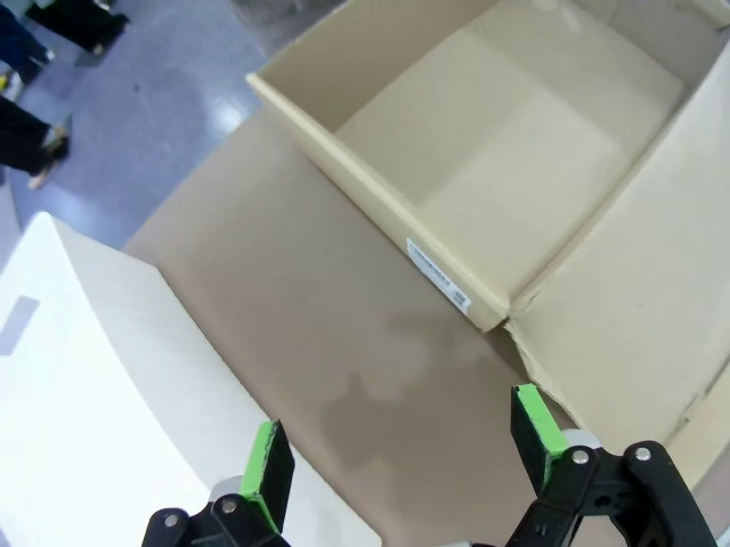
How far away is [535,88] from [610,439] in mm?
300

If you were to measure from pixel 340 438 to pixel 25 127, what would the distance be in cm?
237.0

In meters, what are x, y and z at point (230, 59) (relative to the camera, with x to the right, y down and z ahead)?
(-0.598, -0.979, 1.591)

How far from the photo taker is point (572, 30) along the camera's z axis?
0.32 metres

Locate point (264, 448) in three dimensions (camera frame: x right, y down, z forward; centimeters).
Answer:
(-3.3, 5.4, 12.3)

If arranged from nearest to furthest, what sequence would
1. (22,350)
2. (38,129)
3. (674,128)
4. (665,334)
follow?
(674,128) → (665,334) → (22,350) → (38,129)

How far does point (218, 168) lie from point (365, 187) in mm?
221

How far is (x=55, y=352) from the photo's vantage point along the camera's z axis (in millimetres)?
292

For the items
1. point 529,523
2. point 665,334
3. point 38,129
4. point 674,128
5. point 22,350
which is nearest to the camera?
point 529,523

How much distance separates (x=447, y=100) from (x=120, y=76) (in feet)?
7.28

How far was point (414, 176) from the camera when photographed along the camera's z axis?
1.074 feet

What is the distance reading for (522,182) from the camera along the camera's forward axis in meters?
0.31

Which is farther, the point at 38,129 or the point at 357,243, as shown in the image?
the point at 38,129

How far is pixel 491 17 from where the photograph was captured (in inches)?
13.32

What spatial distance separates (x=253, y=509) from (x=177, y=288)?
309 mm

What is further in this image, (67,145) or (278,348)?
(67,145)

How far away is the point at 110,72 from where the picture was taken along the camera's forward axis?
180.7 cm

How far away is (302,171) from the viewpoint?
350mm

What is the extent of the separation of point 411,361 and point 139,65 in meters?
2.23

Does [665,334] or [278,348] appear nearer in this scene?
[665,334]

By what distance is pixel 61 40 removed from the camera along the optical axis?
2067 millimetres

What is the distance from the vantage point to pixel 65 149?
179.8 cm

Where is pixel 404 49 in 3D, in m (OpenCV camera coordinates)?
(0.033, -0.197, 0.315)
